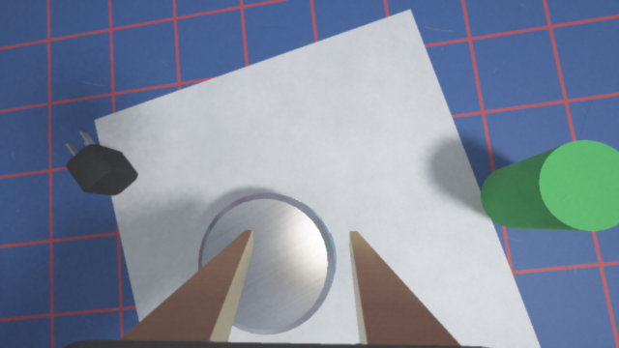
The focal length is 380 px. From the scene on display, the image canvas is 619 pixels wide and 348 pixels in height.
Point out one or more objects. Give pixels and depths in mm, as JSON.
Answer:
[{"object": "can", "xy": [277, 260], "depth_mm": 227}, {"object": "charger", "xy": [100, 168], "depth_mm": 245}, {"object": "cylinder", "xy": [557, 189], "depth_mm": 170}]

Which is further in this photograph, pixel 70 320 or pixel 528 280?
pixel 70 320

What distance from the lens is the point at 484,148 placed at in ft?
0.84

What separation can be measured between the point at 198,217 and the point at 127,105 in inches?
4.10

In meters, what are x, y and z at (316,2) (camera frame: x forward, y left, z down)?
(0.283, -0.005, -0.128)

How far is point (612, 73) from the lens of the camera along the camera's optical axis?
9.92 inches

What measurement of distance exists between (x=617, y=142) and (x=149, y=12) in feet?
1.14

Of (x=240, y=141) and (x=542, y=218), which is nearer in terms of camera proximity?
(x=542, y=218)

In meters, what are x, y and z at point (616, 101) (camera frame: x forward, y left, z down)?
(0.249, -0.202, -0.047)

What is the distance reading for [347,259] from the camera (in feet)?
0.84

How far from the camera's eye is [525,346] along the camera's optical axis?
9.32 inches

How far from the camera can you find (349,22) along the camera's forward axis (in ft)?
0.91

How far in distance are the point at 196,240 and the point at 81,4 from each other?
21.5cm

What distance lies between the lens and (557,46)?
0.848 feet

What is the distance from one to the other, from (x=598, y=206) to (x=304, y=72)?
0.19 meters

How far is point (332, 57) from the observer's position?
0.28 meters

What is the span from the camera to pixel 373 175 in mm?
261
